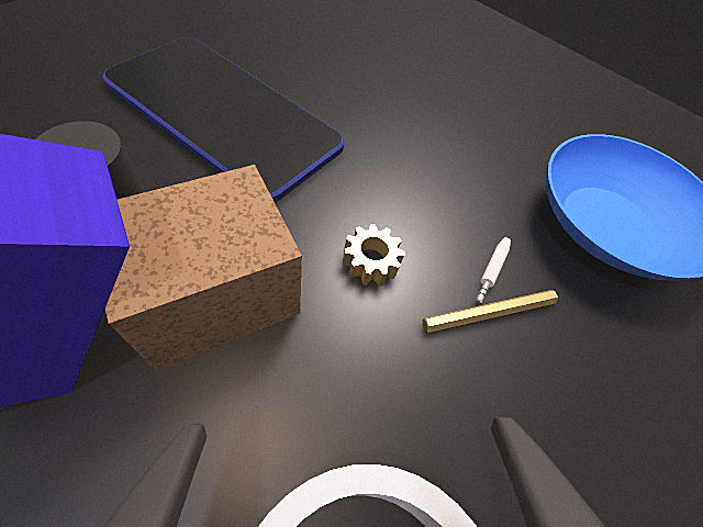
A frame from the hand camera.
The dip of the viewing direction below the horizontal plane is 57 degrees.
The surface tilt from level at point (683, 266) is 45 degrees.
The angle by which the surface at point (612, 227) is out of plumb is 90 degrees.
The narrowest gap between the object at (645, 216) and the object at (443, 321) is 1.2 inches.
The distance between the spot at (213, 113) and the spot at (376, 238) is 5.5 inches.
